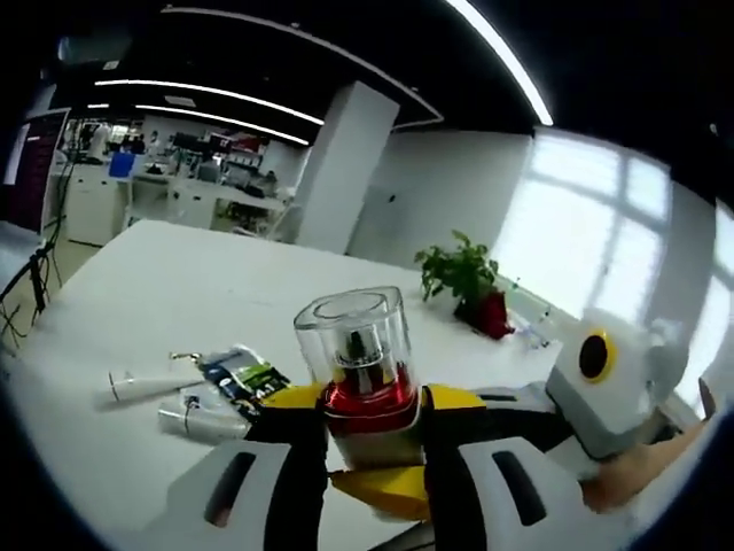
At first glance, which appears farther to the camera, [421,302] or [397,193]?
[397,193]

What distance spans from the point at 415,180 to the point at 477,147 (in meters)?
1.046

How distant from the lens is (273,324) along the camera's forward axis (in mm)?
513

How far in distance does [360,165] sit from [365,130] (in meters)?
0.486

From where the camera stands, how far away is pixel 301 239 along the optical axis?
9.693 feet

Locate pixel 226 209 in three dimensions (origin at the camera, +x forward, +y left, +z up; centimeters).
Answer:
(269.7, 190.7, 86.1)

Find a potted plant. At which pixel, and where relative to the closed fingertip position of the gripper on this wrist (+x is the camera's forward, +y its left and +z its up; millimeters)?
(465, 276), offset (811, -378, 47)

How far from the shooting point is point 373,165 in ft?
9.861

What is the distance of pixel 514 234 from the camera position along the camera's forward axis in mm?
2207

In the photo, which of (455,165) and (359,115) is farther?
(455,165)

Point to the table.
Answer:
(149,299)

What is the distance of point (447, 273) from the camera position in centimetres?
94.2

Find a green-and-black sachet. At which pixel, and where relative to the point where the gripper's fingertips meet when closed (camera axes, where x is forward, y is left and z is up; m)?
(246, 374), offset (0.212, 0.204, -0.112)

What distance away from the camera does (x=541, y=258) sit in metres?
1.956

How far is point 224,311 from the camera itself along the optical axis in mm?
472

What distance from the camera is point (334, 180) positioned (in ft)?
9.331

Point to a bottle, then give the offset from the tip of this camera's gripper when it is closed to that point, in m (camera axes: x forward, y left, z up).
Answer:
[365,380], offset (-0.037, 0.000, 0.010)

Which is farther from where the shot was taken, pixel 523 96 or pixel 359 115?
pixel 359 115

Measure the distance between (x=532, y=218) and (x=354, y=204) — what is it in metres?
2.192

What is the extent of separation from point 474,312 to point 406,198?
2706 mm

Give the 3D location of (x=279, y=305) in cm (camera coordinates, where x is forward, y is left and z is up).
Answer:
(59.7, 24.1, -7.9)
